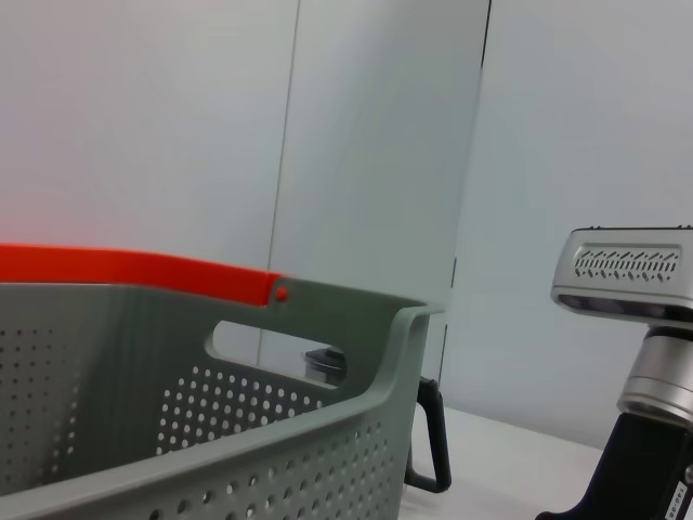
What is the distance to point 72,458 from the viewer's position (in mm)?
446

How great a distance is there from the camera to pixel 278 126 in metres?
0.616

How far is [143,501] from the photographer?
0.177m

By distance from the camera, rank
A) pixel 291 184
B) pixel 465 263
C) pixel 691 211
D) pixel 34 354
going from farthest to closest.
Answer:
1. pixel 465 263
2. pixel 691 211
3. pixel 291 184
4. pixel 34 354

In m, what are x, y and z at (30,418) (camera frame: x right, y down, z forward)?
(-0.195, 0.098, 0.422)

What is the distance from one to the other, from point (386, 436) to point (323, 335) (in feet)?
0.353

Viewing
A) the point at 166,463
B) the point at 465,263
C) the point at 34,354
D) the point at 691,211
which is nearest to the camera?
the point at 166,463

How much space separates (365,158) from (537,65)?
0.346 meters

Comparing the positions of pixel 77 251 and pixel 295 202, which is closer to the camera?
pixel 77 251

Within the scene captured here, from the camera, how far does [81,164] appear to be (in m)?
0.453

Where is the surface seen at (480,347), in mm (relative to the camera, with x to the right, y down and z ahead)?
(202, 119, 947)

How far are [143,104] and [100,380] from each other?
20.2 cm

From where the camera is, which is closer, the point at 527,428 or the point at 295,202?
the point at 295,202

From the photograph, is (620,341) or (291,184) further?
(620,341)

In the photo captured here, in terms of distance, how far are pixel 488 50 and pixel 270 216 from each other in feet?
1.681

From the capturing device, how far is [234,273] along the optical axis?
1.457 feet

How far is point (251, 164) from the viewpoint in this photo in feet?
1.938

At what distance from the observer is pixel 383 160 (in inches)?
30.54

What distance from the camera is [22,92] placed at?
16.28 inches

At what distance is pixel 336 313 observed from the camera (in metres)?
0.399

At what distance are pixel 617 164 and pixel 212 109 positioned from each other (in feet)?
1.867

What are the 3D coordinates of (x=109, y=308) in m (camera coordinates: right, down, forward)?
(-0.157, 0.030, 0.455)

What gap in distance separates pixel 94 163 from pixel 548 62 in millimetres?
681
